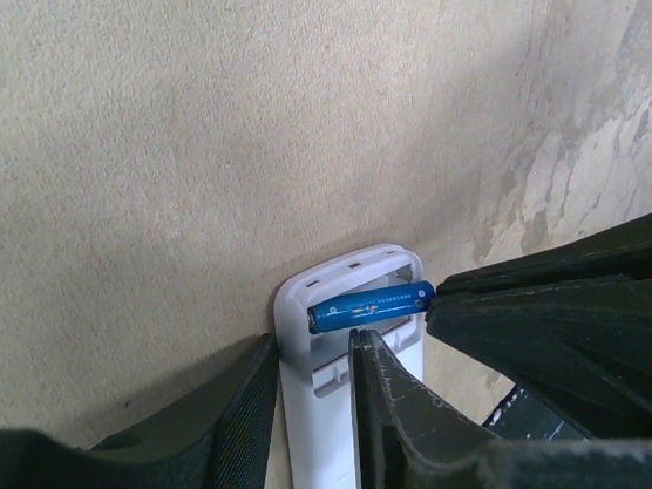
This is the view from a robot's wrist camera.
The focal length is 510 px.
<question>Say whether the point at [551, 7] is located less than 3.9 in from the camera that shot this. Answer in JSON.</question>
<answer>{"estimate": false}</answer>
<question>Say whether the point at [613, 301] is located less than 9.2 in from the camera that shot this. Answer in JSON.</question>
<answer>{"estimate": true}</answer>
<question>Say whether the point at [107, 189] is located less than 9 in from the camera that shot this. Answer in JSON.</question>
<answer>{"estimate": true}</answer>
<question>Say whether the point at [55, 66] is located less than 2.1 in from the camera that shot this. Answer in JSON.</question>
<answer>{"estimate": false}</answer>
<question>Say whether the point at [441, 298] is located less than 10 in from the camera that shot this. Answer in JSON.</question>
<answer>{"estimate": true}</answer>
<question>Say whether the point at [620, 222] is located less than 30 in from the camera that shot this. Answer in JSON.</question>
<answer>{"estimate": true}</answer>
